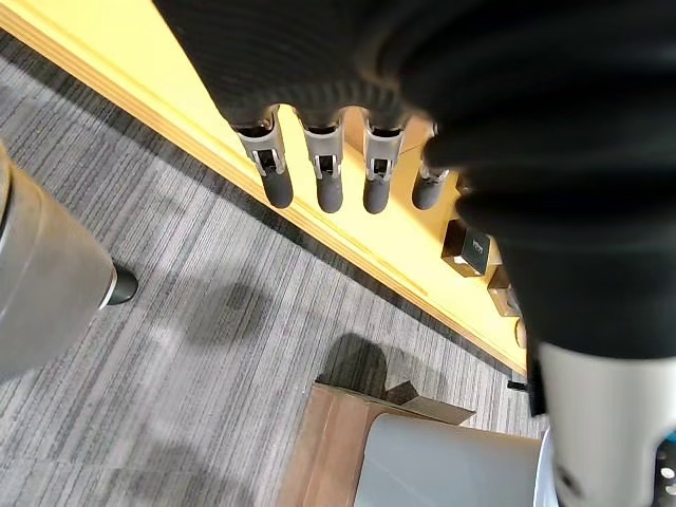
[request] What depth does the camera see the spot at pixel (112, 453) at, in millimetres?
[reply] 432
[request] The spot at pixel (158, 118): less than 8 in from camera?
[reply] No.
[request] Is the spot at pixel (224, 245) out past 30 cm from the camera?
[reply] Yes.
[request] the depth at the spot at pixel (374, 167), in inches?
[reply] 5.7
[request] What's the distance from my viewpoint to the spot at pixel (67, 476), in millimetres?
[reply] 399
